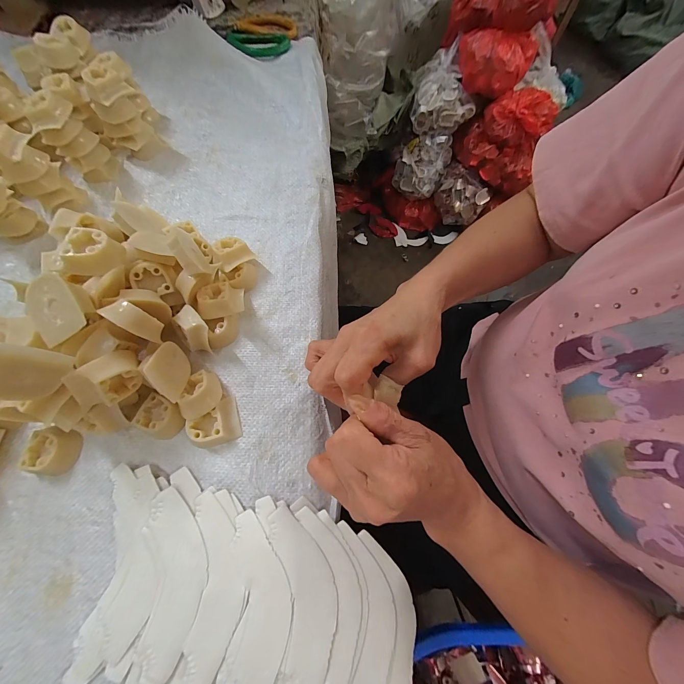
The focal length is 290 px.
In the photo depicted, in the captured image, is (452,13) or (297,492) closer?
(297,492)

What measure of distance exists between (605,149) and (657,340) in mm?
141

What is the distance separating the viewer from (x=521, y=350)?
250 mm

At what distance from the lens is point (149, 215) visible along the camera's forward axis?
30.8 cm

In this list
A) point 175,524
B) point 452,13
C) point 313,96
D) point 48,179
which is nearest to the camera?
point 175,524

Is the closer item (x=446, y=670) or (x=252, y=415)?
(x=252, y=415)

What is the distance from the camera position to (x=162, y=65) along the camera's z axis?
0.425 m

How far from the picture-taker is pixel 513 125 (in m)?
0.892

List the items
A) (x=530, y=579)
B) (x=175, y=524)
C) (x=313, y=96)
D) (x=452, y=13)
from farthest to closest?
(x=452, y=13), (x=313, y=96), (x=175, y=524), (x=530, y=579)

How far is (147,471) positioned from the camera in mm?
241

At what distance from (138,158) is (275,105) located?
0.640 ft

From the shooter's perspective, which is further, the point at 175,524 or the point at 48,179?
the point at 48,179

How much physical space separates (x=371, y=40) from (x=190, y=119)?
76.9 cm

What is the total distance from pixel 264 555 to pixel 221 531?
39 mm

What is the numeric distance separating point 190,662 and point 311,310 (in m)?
0.286

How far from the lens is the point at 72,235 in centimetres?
22.8

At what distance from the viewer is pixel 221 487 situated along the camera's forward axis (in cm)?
24.1

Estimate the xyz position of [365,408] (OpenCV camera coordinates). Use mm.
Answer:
(15, 42, 179)

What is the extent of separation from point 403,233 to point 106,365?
1.175 meters

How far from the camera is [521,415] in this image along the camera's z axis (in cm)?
24.6

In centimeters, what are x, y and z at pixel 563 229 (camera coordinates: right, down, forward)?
(18.8, -9.5, 24.4)

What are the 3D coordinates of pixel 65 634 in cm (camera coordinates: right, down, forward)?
(-20.5, 21.7, 21.3)

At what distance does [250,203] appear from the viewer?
34.2 centimetres
